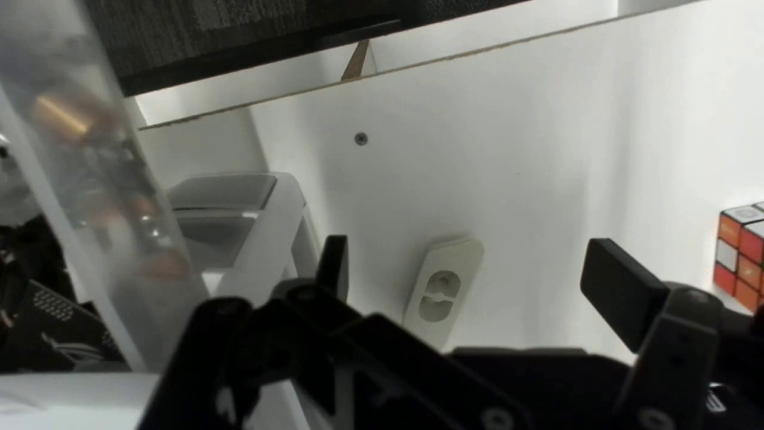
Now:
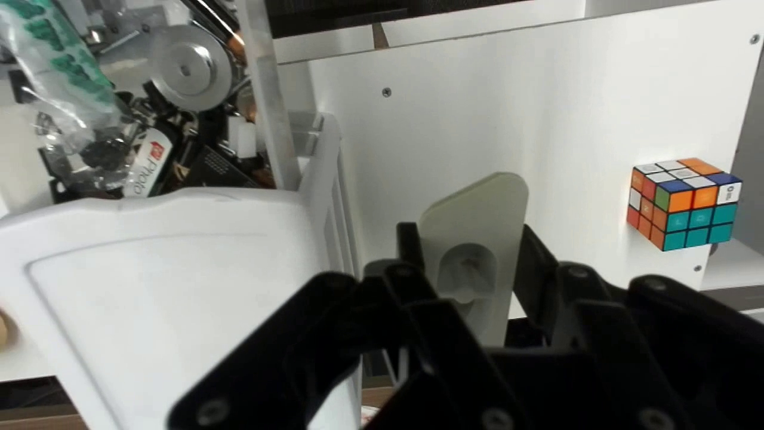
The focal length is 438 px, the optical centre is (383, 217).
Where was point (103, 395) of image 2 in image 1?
out of view
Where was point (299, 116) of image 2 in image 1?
[238, 185]
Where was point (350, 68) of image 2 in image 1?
[307, 110]
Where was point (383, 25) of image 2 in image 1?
[372, 42]
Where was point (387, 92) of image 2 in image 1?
[361, 138]
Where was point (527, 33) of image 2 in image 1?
[556, 39]
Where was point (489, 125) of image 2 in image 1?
[510, 171]
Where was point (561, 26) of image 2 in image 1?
[607, 25]
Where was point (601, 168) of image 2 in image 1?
[675, 216]
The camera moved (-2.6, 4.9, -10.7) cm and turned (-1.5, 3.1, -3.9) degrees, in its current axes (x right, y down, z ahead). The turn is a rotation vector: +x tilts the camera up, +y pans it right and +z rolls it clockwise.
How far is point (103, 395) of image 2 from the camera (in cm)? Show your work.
In image 1: out of view, so can't triangulate
Depth ≈ 28.0 cm
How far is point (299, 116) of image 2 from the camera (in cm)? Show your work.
In image 1: (238, 185)
Lens distortion: small
With the camera's turn undone = (238, 185) rotated by (1.5, -3.1, 3.9) degrees = (214, 162)
Disparity in x = 214 − 299 = -85 px
Pixels from centre = 214 − 383 = -169 px
Depth = (focal length × move right − pixels from centre × move ahead) ÷ disparity = (438 × (-2.6) − (-169) × (-10.7)) ÷ (-85) = (-1138.8 − 1808.3) ÷ (-85) = -2947.1 ÷ (-85) = 34.7 cm
